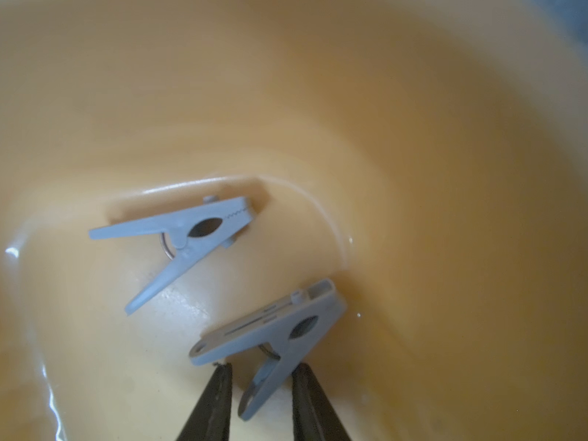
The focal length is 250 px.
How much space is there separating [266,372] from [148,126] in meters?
0.088

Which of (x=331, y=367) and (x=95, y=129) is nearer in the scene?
(x=95, y=129)

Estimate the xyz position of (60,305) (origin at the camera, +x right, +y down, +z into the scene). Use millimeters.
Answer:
(-92, 31, 85)

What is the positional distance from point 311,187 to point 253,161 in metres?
0.021

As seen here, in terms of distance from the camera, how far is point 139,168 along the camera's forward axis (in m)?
0.079

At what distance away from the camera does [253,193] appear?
0.085 meters

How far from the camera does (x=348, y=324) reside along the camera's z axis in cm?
9.1

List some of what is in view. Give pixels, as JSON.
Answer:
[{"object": "yellow storage box", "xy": [435, 133]}]

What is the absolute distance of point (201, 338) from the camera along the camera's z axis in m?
0.090

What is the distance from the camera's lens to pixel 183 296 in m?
0.088

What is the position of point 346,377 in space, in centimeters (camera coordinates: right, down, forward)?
(1.9, 5.6, 9.5)

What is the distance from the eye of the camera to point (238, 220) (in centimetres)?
7.5

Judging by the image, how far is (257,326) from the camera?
0.270 feet

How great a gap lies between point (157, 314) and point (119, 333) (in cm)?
1.8

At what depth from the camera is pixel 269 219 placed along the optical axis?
87 mm

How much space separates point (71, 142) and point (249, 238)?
0.064 m
